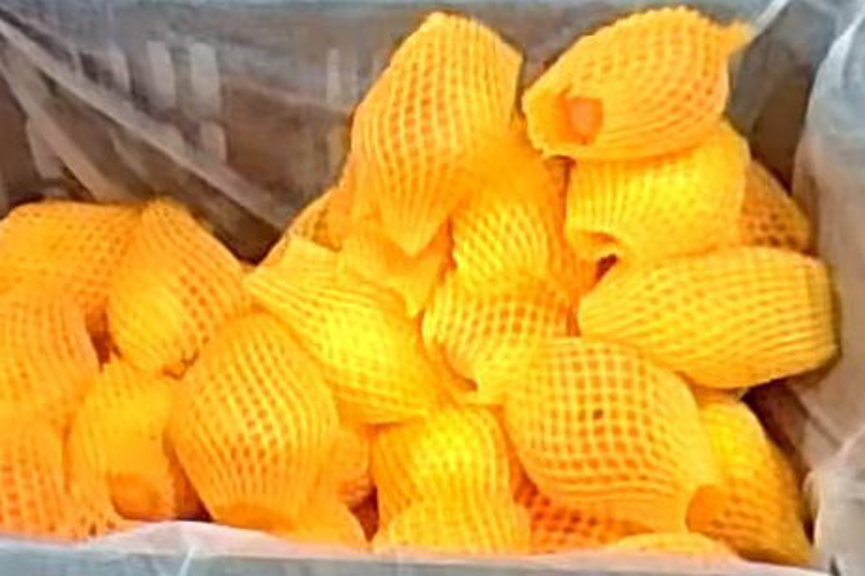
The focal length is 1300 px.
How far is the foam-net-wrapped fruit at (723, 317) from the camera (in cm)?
64.3
